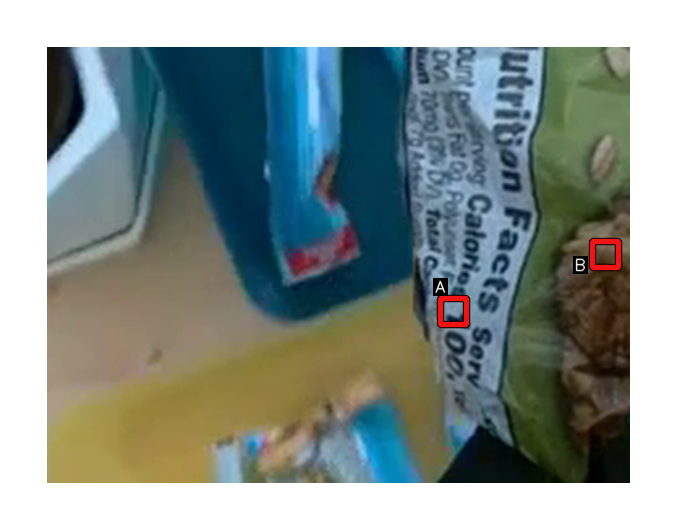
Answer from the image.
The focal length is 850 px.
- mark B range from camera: 7.8 cm
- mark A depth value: 8.7 cm
